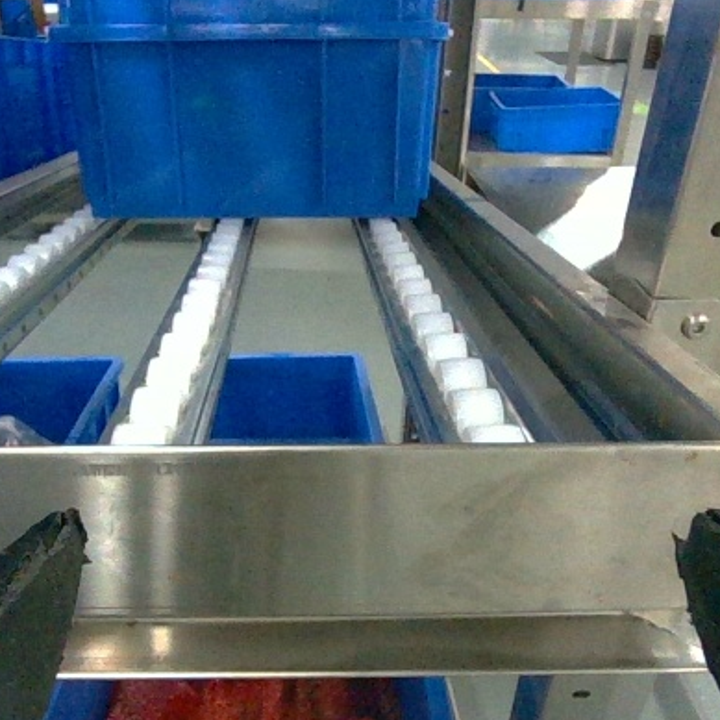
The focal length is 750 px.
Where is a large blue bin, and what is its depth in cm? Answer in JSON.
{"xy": [280, 121], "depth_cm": 65.5}
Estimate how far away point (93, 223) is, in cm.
70.5
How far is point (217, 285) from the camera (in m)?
0.502
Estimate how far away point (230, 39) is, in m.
0.621
